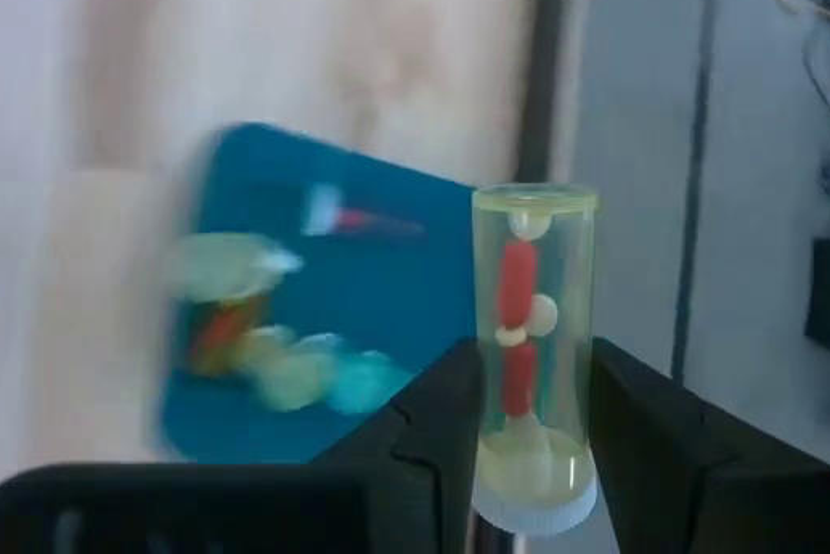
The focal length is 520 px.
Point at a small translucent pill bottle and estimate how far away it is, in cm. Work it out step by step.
Location: (535, 488)
Endpoints: (484, 358), (589, 358)
Size in pixels = 589 - 484 = 105 px
Physical size ≈ 1.9 cm
Depth = focal length · physical size / size in pixels = 520 · 1.9 / 105 = 9.4 cm
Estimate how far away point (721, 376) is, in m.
1.954
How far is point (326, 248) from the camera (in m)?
0.270
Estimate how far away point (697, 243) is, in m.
1.826
